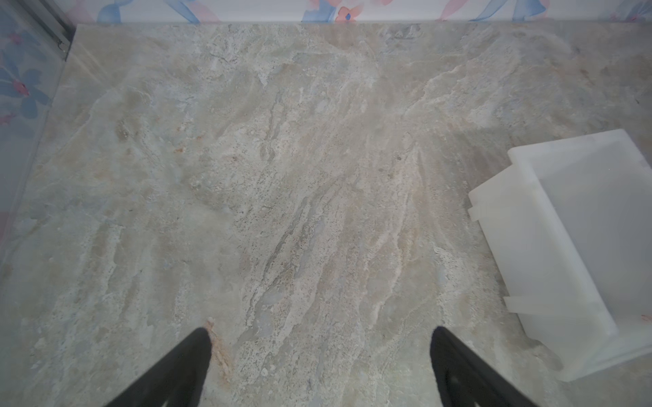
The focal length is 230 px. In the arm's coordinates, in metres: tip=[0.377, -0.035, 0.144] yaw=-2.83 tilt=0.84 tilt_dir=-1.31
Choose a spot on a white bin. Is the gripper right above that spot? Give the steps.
White bin: at (582, 310)
Where the gripper would land: (315, 314)
Gap right in the picture ≈ 0.191 m
Gap up in the picture ≈ 0.005 m
Picture right, in the arm's axes = (cos(yaw), sin(yaw)) = (cos(-2.83), sin(-2.83)) = (-0.952, -0.307)
Picture up, in the arm's axes = (-sin(yaw), cos(yaw)) = (0.307, -0.952)
Move = gap right · picture right + gap up · picture up = 0.191 · (-0.952, -0.307) + 0.005 · (0.307, -0.952) = (-0.180, -0.063) m
Goal = tip + move = (0.377, -0.035) + (-0.180, -0.063) = (0.197, -0.098) m
Distance to move = √((-0.180)² + (-0.063)²) = 0.191 m
Lined up (within 0.02 m)? 0.191 ≥ 0.02, so no
